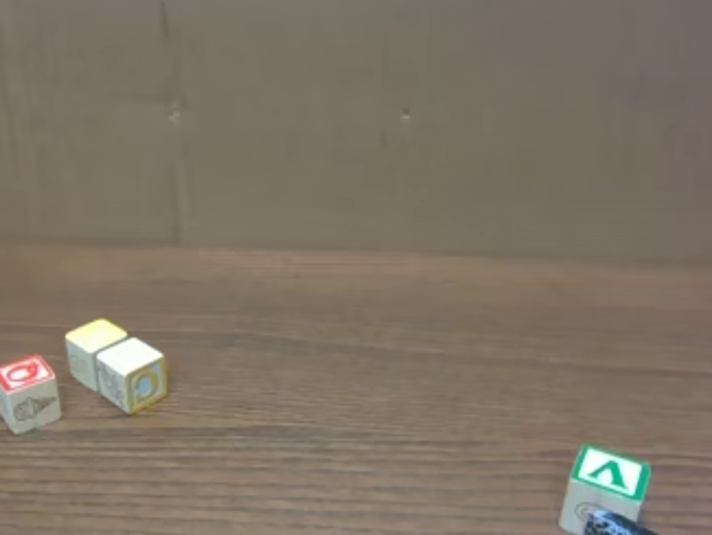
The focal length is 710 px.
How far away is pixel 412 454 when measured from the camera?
395 millimetres

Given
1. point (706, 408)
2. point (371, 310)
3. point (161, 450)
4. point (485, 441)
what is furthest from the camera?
point (371, 310)

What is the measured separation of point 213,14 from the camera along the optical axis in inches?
22.29

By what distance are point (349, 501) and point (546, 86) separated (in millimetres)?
376

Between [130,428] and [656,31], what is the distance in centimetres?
47.3

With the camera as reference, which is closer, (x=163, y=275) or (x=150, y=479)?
(x=150, y=479)

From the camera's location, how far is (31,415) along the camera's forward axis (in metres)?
0.384

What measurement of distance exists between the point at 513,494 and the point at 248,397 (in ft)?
0.525

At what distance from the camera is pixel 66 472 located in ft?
1.176

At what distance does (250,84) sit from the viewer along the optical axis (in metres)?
0.587

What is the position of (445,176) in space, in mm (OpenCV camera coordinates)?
(71, -75, 618)

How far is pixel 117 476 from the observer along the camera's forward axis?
0.360m

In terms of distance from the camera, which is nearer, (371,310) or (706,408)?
(706,408)

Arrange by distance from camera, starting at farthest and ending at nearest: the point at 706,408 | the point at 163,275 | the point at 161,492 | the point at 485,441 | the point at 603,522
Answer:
the point at 163,275 > the point at 706,408 > the point at 485,441 > the point at 161,492 > the point at 603,522

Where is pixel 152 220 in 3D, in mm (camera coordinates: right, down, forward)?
(-188, -44, 636)

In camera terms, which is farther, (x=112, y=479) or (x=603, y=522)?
(x=112, y=479)

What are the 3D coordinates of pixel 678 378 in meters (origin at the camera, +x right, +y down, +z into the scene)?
(0.196, 0.069, 0.481)

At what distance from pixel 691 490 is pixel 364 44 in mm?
380

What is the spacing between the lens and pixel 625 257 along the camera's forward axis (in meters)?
0.644

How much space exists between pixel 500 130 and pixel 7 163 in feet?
1.422

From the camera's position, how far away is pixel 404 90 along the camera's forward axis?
1.939 feet

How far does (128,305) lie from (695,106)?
0.459 meters

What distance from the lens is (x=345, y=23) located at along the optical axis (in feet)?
1.869
